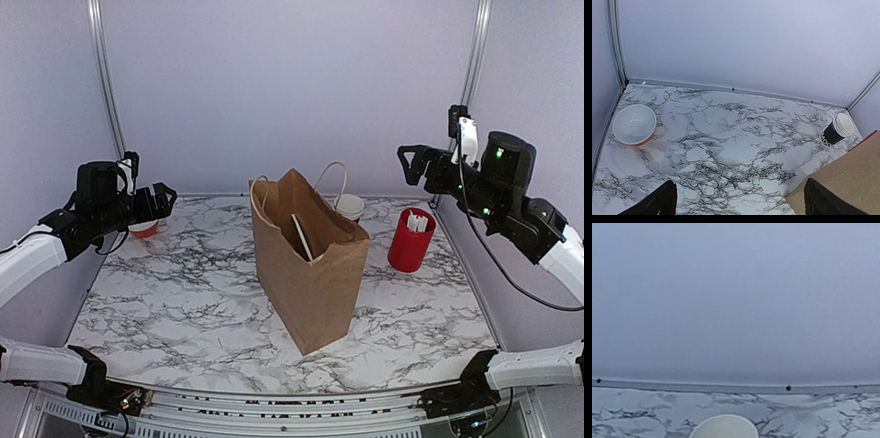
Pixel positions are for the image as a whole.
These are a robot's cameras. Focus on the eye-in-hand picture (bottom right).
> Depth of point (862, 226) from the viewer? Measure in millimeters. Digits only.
514
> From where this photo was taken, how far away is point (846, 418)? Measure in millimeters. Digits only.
612
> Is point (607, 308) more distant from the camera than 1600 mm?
No
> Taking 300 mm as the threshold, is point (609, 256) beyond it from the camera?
Yes
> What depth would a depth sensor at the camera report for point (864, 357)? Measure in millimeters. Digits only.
649
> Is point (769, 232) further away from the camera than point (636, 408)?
No
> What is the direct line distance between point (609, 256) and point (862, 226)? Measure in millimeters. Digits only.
417
